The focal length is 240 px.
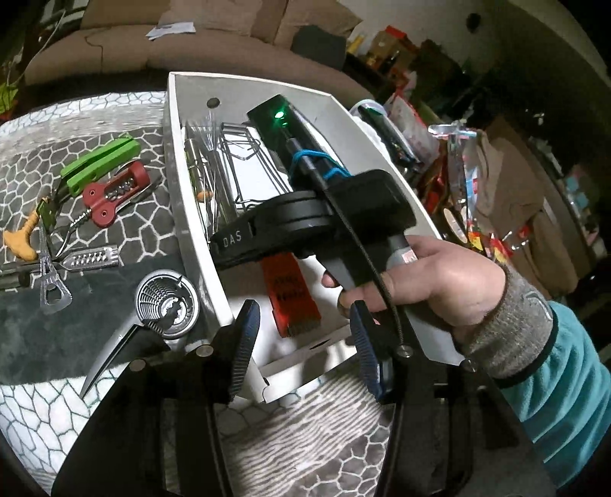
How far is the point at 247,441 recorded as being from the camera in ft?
0.519

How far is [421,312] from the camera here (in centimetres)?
12.9

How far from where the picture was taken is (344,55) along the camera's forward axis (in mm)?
1180

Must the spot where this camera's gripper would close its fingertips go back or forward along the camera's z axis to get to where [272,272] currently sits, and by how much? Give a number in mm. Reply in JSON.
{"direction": "forward", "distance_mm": 129}

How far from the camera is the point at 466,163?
36.6 centimetres

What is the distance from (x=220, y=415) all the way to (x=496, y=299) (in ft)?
0.766

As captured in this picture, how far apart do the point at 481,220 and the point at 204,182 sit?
4.268 feet

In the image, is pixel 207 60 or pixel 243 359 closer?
pixel 243 359

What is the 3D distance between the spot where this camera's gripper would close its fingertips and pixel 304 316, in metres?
0.122

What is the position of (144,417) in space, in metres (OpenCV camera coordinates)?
(-0.048, 0.051, 0.044)

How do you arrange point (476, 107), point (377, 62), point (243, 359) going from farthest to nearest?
1. point (476, 107)
2. point (377, 62)
3. point (243, 359)

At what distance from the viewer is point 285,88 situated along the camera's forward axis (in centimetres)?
34.4

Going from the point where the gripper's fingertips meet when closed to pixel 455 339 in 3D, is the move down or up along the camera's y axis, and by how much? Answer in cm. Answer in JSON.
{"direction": "down", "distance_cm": 2.5}

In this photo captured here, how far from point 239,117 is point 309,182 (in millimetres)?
325

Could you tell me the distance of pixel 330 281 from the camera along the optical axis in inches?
6.13

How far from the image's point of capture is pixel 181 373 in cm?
6.4

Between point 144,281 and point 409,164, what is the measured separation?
18.56 inches

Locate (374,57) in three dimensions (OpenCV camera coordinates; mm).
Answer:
(562, -1498, 1364)

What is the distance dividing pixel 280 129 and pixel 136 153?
0.823ft

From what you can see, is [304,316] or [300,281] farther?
[300,281]

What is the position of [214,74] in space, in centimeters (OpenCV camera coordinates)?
(-13.5, -25.9, 26.6)

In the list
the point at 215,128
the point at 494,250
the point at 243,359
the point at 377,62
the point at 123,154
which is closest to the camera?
the point at 243,359

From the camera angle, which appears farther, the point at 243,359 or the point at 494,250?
the point at 494,250

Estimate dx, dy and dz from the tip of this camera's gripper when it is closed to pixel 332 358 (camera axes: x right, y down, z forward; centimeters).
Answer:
(1.8, 3.6, 0.7)

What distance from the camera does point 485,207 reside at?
3.380 ft

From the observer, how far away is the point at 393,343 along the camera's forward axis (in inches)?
3.25

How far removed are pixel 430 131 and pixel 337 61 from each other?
129.0 cm
